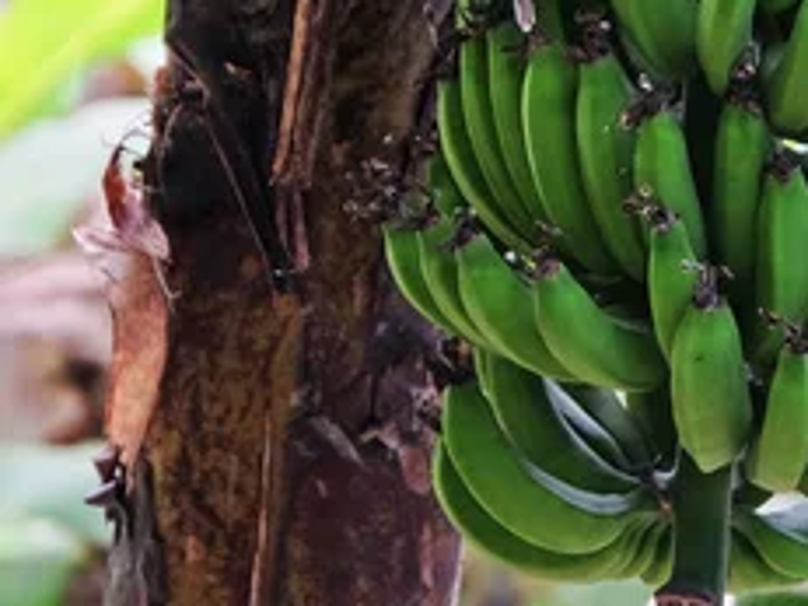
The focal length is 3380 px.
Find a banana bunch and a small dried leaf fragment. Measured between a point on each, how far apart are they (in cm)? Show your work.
Banana bunch: pixel (708, 99), depth ≈ 173.5 cm
Small dried leaf fragment: pixel (131, 306), depth ≈ 198.7 cm
Difference in the image plane ≈ 36.1 cm
Depth difference = 198.7 - 173.5 = 25.2 cm
Straight-line distance = √(difference in the image plane² + depth difference²) = √(36.1² + 25.2²) = 44.0 cm
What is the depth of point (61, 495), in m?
3.406
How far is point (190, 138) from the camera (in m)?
1.983
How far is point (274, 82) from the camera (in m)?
1.956
